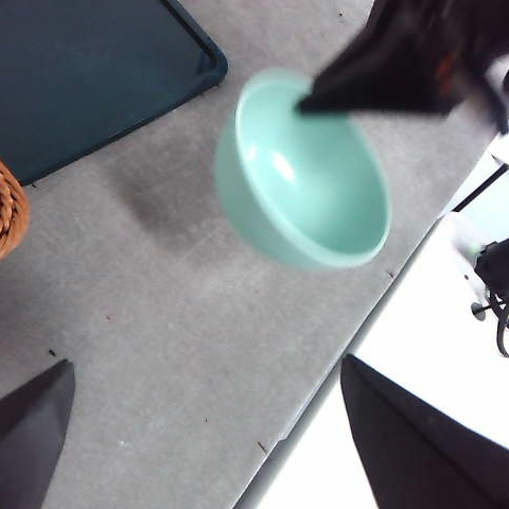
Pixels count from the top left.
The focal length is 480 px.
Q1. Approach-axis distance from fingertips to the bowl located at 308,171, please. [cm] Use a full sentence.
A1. In the gripper's forward direction, the gap from the tips to the bowl located at 308,171 measures 24.7 cm.

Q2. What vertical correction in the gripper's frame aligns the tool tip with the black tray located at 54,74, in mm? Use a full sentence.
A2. The TCP, moving up or down in the gripper's own frame to center on the black tray located at 54,74, needs to go 71 mm up.

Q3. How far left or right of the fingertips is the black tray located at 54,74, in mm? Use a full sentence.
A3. The left-right offset of the black tray located at 54,74 with respect to the end effector is 126 mm to the left.

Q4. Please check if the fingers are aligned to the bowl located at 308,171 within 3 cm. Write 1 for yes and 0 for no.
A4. 0

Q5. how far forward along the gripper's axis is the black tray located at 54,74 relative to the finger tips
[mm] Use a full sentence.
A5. For the fingertips to be even with the black tray located at 54,74, the arm must advance 311 mm.

